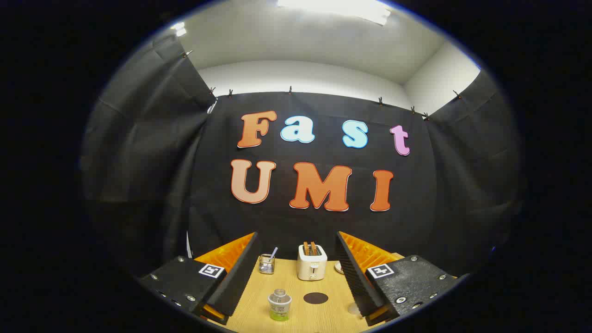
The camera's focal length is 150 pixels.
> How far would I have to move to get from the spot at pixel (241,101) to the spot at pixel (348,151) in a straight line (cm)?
95.7 centimetres.
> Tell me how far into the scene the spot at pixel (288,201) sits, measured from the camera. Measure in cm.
83.5 centimetres.
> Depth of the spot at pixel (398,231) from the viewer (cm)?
79.2 centimetres.
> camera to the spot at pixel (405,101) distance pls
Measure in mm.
1517 millimetres.
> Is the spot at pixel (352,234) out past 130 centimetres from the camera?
Nope.
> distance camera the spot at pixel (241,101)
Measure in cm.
106.5 centimetres.
